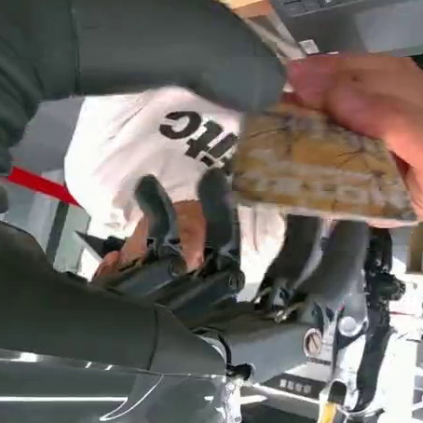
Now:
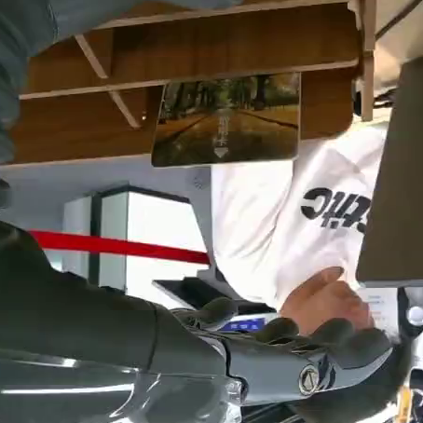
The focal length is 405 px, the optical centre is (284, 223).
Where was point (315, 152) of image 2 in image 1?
hidden
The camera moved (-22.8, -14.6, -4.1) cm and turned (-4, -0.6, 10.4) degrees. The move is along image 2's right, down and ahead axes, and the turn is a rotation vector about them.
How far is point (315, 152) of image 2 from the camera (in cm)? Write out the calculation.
Match in image 1: hidden, so can't triangulate
Depth by eye ~ 69.5 cm
